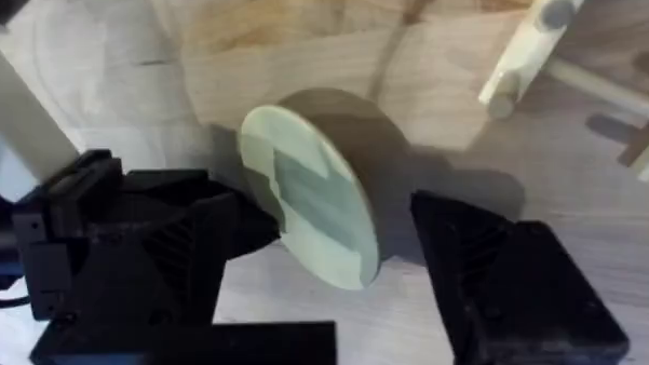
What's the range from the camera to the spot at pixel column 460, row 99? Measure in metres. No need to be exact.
approximately 0.19 metres
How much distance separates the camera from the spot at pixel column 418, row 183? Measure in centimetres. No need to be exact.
approximately 21 centimetres
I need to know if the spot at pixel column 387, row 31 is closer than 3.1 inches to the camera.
no
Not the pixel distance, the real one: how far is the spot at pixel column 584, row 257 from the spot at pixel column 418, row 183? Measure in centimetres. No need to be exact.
approximately 8 centimetres
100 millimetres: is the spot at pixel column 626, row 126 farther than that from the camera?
yes
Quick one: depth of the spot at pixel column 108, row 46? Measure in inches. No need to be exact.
approximately 11 inches
